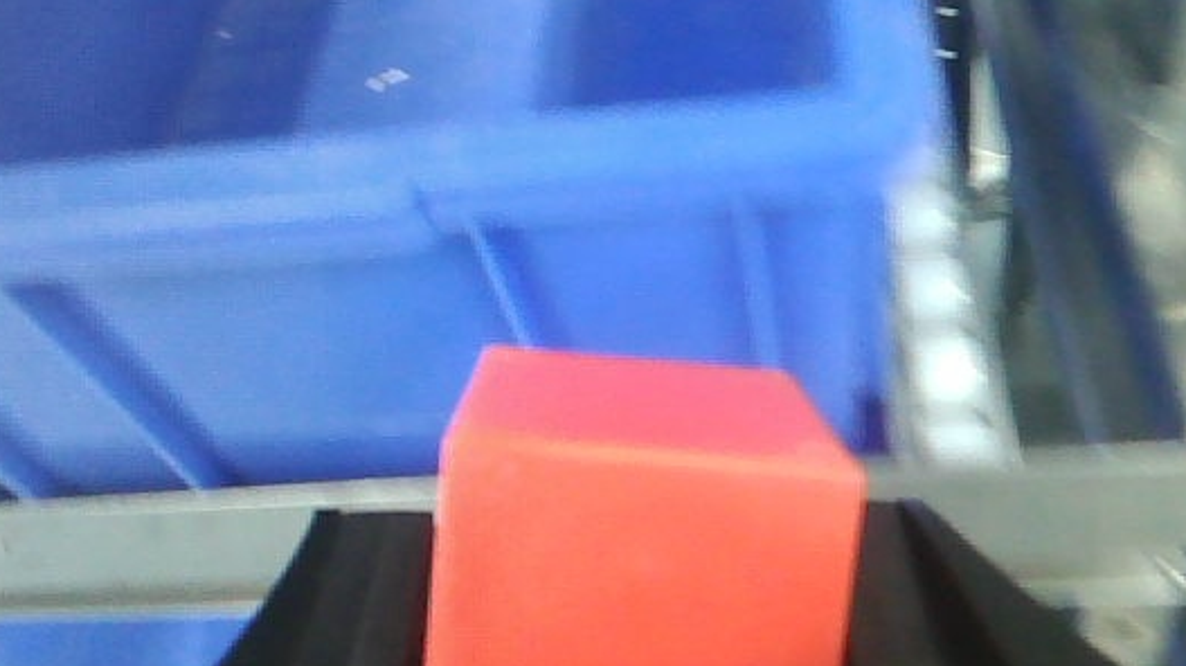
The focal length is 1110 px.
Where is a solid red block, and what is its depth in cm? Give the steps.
Location: (640, 599)
Edges: (430, 587), (850, 621)
Size in the image = √((850 - 430)² + (621 - 587)²) = 421 px
Actual size ≈ 3.3 cm
Distance from the camera = focal length · actual size / size in the image = 1110 · 3.3 / 421 = 8.7 cm
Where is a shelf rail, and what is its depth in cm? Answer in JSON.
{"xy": [124, 545], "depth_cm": 41.7}
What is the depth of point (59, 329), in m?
0.332
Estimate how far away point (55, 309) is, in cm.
32.9
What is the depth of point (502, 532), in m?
0.085
